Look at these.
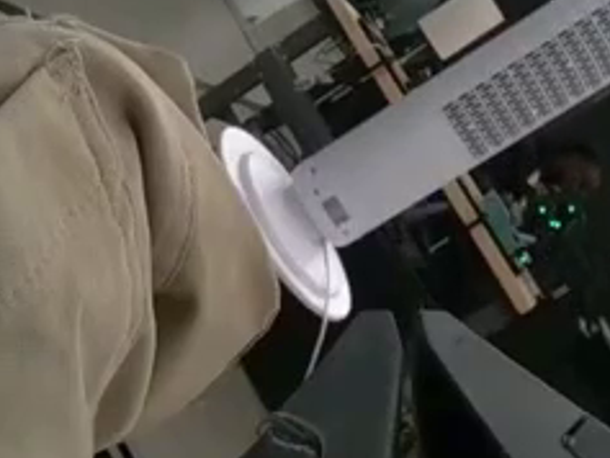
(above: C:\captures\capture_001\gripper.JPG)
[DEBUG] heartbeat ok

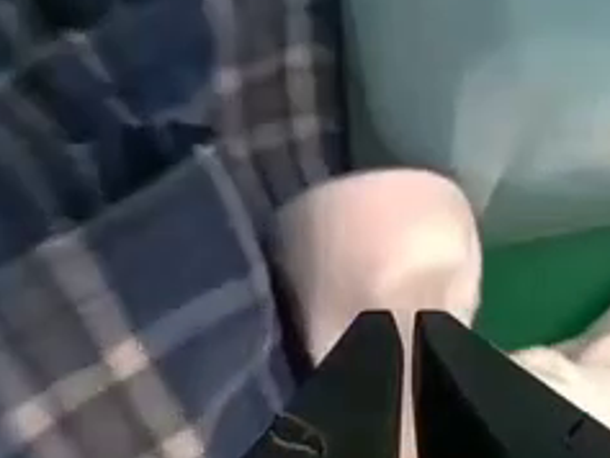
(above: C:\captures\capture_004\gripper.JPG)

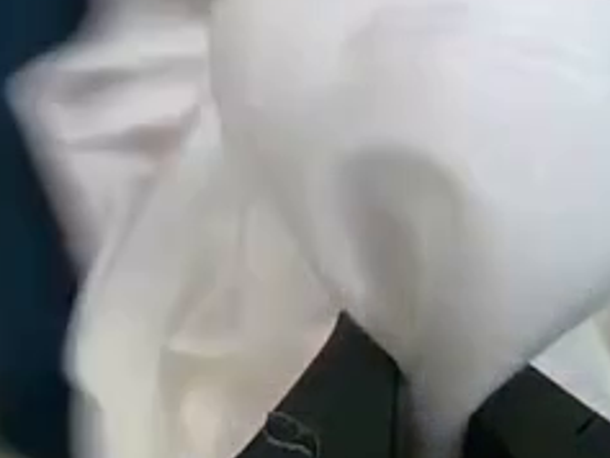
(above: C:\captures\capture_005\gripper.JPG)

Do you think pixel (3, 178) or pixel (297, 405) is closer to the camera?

pixel (297, 405)

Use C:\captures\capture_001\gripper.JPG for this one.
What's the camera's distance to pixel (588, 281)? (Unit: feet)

10.2 ft

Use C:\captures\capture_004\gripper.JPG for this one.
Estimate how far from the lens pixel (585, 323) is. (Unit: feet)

0.9 ft

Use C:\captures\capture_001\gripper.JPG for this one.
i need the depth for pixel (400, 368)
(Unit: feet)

0.3 ft

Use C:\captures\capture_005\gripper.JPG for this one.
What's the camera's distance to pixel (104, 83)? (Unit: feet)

0.9 ft

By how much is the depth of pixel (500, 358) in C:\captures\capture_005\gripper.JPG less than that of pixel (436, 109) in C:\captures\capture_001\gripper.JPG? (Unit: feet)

4.2 ft

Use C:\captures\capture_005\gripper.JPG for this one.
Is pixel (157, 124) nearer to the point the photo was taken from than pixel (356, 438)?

no

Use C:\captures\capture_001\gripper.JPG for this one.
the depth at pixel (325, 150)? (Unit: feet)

4.7 ft

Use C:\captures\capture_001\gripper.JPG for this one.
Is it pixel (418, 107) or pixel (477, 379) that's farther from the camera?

pixel (418, 107)

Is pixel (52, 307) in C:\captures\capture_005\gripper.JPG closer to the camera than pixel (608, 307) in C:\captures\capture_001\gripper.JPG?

yes

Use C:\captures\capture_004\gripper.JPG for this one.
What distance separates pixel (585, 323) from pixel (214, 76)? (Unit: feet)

0.5 ft

